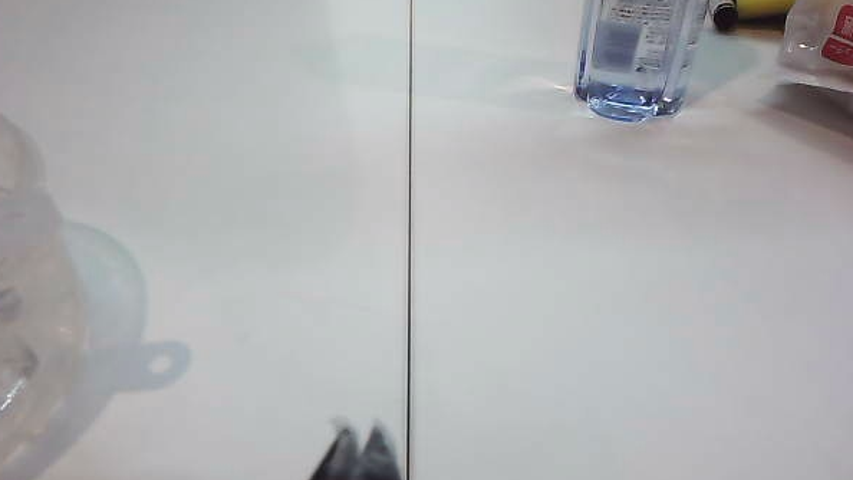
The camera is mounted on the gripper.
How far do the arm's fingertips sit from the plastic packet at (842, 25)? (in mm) 352
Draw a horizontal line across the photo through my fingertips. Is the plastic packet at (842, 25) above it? yes
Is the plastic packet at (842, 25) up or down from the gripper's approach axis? down
